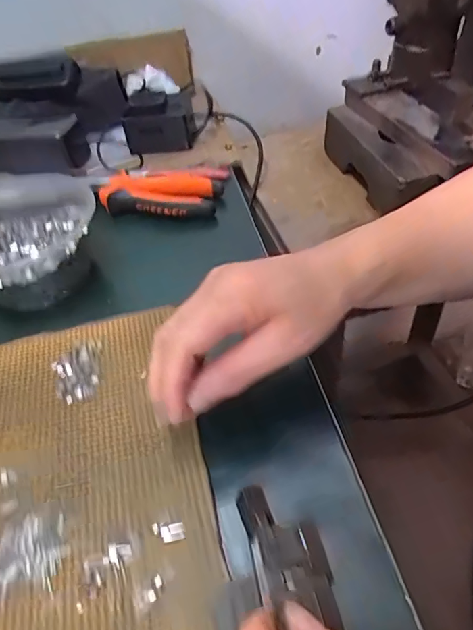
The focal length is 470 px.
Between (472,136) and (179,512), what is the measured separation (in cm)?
40.4

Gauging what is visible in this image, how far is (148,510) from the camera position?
0.257 metres

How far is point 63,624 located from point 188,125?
49.6 centimetres

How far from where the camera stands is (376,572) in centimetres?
23.7

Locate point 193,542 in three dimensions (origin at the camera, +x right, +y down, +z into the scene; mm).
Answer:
(-22, 119, 243)

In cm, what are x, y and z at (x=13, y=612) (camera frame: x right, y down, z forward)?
(-11.0, 14.6, 22.9)

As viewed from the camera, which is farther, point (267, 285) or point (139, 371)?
point (139, 371)

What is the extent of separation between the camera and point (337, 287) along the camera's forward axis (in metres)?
0.267

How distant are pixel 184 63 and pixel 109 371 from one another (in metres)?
0.605

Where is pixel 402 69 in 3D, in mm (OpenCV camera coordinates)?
(149, -221, 419)

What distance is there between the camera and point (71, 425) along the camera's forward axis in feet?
0.991

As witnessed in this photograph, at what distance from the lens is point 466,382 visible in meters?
1.153

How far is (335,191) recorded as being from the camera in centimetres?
50.5

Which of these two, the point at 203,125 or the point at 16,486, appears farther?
the point at 203,125

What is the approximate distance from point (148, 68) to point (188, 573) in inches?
22.82

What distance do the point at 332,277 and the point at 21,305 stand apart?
26.9 centimetres

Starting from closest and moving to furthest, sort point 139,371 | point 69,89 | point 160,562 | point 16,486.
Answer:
point 160,562, point 16,486, point 139,371, point 69,89

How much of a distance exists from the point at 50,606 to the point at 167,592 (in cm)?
5.8

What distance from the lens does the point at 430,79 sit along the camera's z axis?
40.9 cm

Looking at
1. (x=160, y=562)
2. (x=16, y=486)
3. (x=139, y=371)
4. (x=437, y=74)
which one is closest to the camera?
(x=160, y=562)

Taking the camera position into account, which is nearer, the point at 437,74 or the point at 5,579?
the point at 5,579

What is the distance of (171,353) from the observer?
236 mm

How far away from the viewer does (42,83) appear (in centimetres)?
55.8
